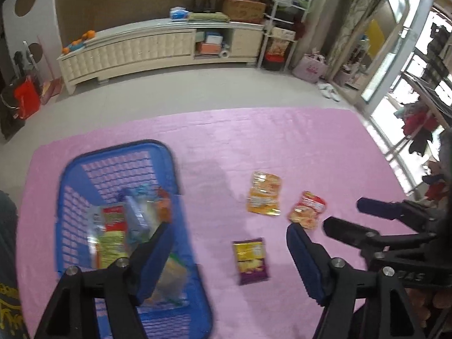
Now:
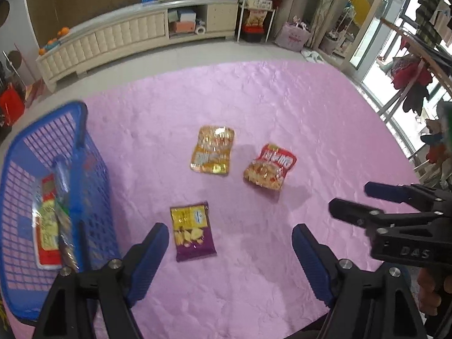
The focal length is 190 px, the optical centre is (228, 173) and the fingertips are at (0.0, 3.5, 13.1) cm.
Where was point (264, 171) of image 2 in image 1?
[303, 214]
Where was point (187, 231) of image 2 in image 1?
[249, 261]
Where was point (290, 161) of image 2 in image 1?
[321, 206]
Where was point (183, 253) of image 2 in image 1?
[246, 278]
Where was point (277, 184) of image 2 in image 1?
[312, 225]
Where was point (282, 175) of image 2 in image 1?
[315, 218]
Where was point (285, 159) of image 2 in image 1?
[318, 205]
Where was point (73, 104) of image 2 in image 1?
[151, 145]
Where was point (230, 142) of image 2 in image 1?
[277, 188]
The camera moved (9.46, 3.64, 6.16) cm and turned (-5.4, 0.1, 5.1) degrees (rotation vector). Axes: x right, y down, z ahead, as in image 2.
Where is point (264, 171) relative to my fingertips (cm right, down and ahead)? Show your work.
In image 1: (303, 214)
Lens distortion: too large to triangulate
Estimated depth ≈ 28.2 cm
Right of the camera = (x - centre x) × depth / focal length = (264 - 228) × 28.2 / 190 = 5.3 cm
Down from the camera = (y - centre y) × depth / focal length = (171 - 173) × 28.2 / 190 = -0.3 cm
Offset = (right, down, depth) - fingertips = (5.3, -0.3, 28.2) - (0.0, 3.5, 13.1) = (5.3, -3.8, 15.1) cm
If I closed now, would that point be between the fingertips? no
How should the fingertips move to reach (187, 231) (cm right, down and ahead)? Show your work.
In image 1: (249, 261)
Lens distortion: small
Corrected for the turn = (249, 261) rotated by (5.4, -0.1, -5.1) degrees = (255, 238)
Parallax in x = 255 - 187 = 68 px
Pixels from centre = 255 - 228 = 27 px
Depth = (focal length × move right - pixels from centre × move ahead) / parallax = (190 × 9.46 - 27 × 6.16) / 68 = (1797.4 - 166.32) / 68 = 1631.08 / 68 = 24.0 cm
Right of the camera ≈ -5.5 cm
Down from the camera ≈ 7.7 cm
Offset = (right, down, depth) - fingertips = (-5.5, 7.7, 24.0) - (0.0, 3.5, 13.1) = (-5.5, 4.2, 10.9) cm
If I closed now, would that point be between the fingertips? no
